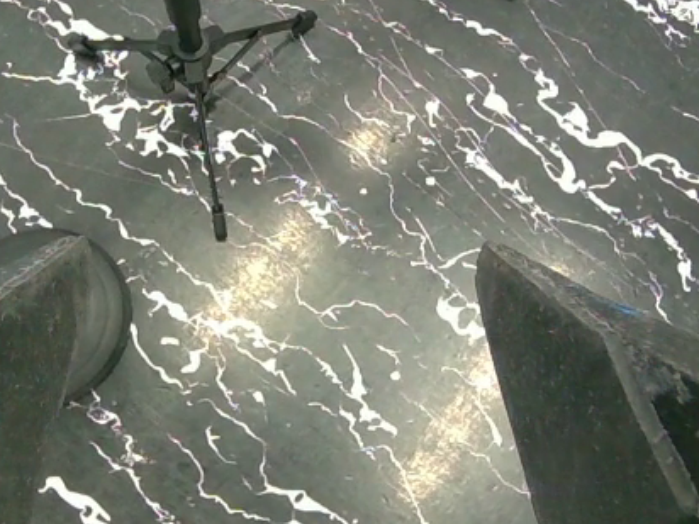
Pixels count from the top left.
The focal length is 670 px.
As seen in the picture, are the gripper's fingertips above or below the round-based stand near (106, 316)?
above
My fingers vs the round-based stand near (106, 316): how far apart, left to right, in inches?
left by 4.6
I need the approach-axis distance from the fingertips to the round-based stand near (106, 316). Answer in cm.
12.1
